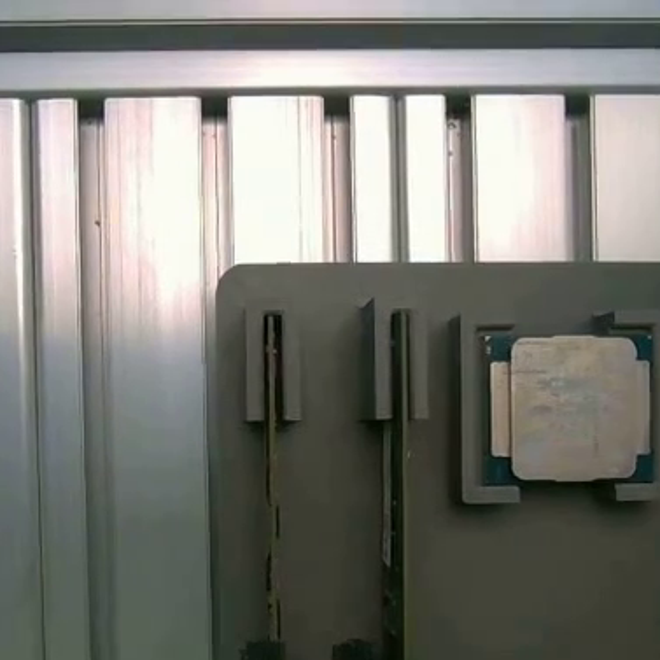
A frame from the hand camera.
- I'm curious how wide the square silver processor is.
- The span of the square silver processor from edge to edge is 0.048 m.
